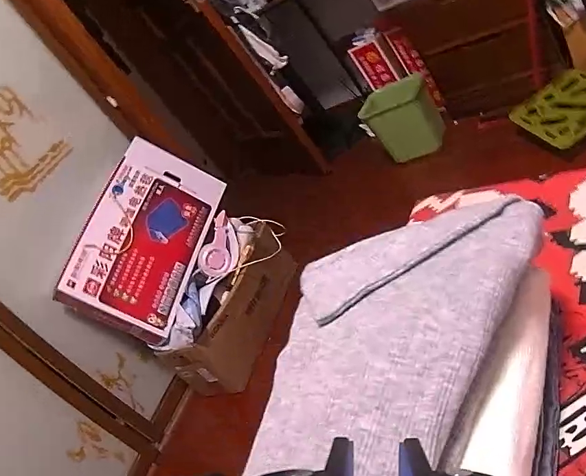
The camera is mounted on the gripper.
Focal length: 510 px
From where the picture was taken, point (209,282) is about 4.7 feet away.
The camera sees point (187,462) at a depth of 4.4 feet.
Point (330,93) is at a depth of 7.9 feet.
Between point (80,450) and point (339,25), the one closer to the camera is point (80,450).
